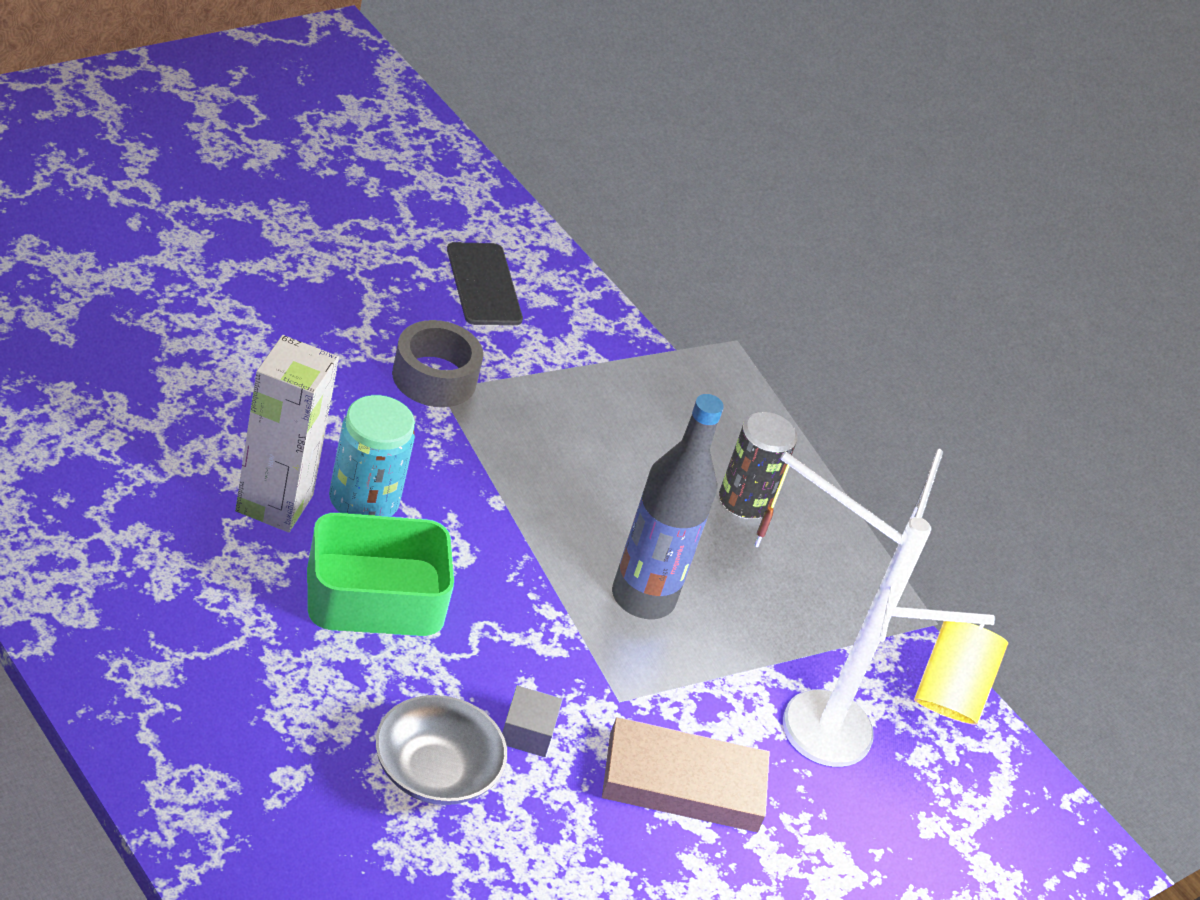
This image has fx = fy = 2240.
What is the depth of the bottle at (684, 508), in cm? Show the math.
Physical size ~ 7.4 cm
Endpoints: (642, 495), (707, 516)
Size in the image = sqrt((707 - 642)**2 + (516 - 495)**2) = 68 px
Distance from the camera = focal length * physical size / size in the image = 2240 * 7.4 / 68 = 243.8 cm
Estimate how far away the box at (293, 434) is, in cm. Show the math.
Physical size ~ 8.5 cm
Endpoints: (248, 426), (322, 440)
Size in the image = sqrt((322 - 248)**2 + (440 - 426)**2) = 75 px
Distance from the camera = focal length * physical size / size in the image = 2240 * 8.5 / 75 = 253.9 cm
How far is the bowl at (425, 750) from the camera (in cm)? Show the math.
Physical size ~ 13.3 cm
Endpoints: (377, 750), (506, 750)
Size in the image = 506 - 377 = 129 px
Distance from the camera = focal length * physical size / size in the image = 2240 * 13.3 / 129 = 230.9 cm
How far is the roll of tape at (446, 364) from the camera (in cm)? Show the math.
Physical size ~ 10.3 cm
Endpoints: (395, 354), (479, 372)
Size in the image = sqrt((479 - 395)**2 + (372 - 354)**2) = 86 px
Distance from the camera = focal length * physical size / size in the image = 2240 * 10.3 / 86 = 268.3 cm
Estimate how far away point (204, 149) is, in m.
2.966
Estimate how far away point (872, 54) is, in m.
5.126
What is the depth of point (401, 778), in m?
2.285
